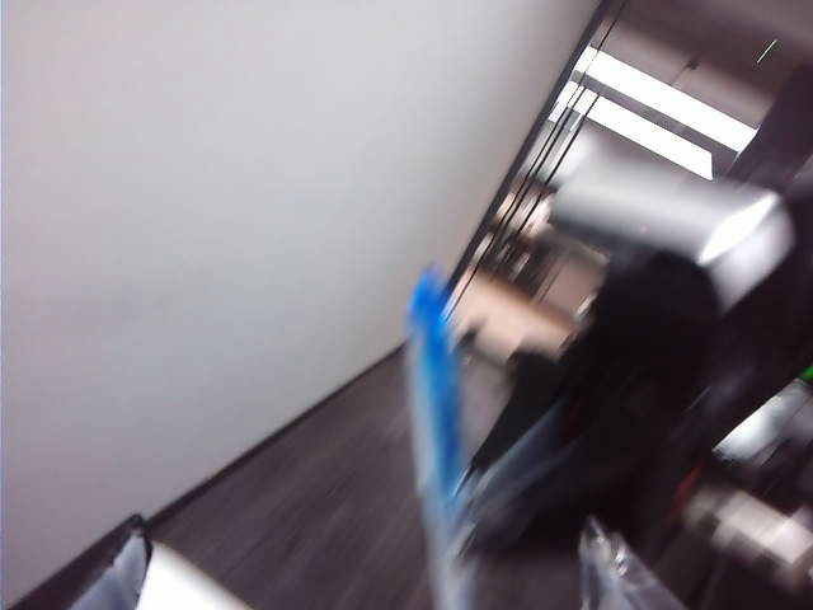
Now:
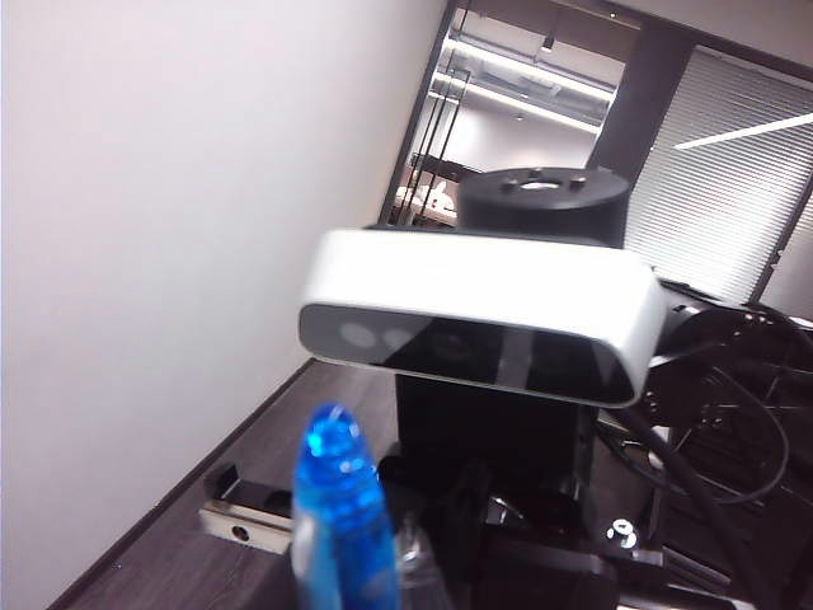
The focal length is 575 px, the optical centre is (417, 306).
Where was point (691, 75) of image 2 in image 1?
out of view
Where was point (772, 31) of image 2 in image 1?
out of view
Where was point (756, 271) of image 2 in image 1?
out of view
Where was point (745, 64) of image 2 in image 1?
out of view
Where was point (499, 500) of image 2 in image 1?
moved
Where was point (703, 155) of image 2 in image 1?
out of view
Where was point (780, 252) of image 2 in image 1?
out of view
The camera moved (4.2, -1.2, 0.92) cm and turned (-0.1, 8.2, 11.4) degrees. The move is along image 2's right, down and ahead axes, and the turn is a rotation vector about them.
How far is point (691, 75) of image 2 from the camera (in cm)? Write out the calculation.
Same point in image 1: out of view, so can't triangulate
Estimated depth: about 238.3 cm
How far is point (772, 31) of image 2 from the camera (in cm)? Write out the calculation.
Same point in image 1: out of view, so can't triangulate
Estimated depth: about 227.4 cm
